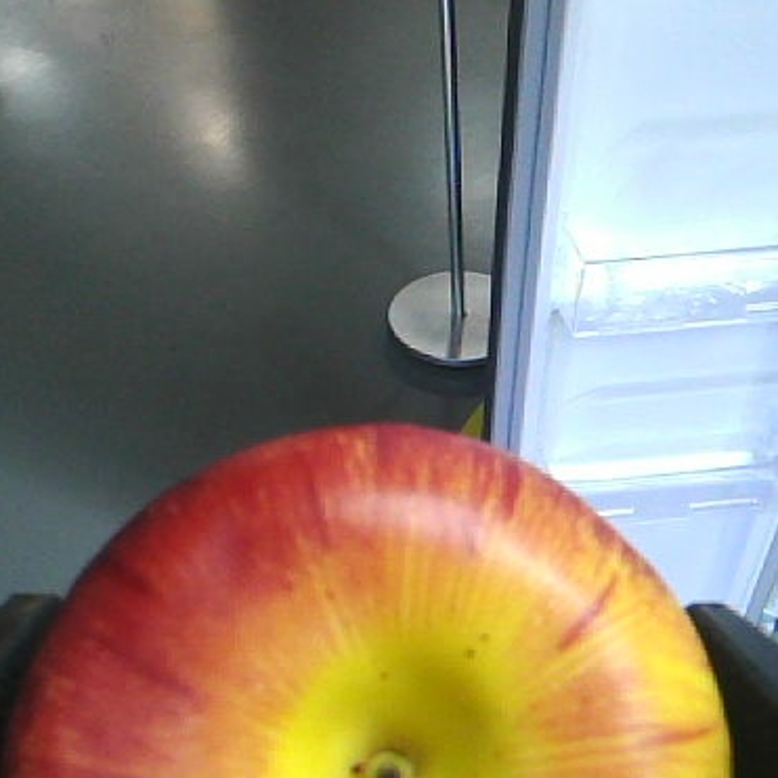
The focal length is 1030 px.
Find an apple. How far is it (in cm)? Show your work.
Pixel: (365, 699)
Edge pixels: (24, 688), (716, 688)
Size in the image = 716 - 24 = 692 px
Physical size ≈ 6.5 cm
Distance = focal length · physical size / size in the image = 1030 · 6.5 / 692 = 9.7 cm
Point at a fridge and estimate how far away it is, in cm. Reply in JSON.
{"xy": [770, 328], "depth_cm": 100.8}
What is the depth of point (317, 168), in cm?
244.1
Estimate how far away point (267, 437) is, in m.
1.790
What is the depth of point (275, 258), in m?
2.182
